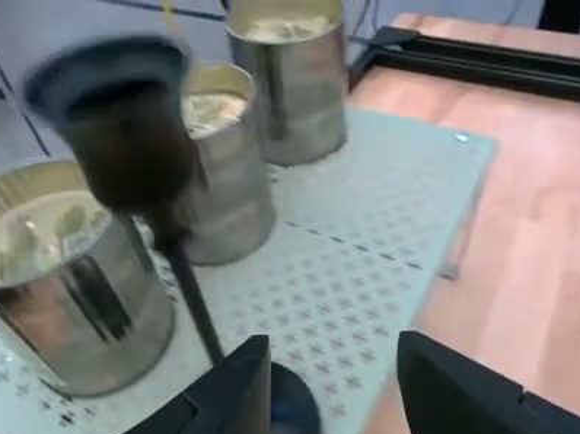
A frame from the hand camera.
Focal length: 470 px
Operator: Distance between end-effector fingertips and the metal tin at (x=83, y=319)?
Robot: 12.4 centimeters.
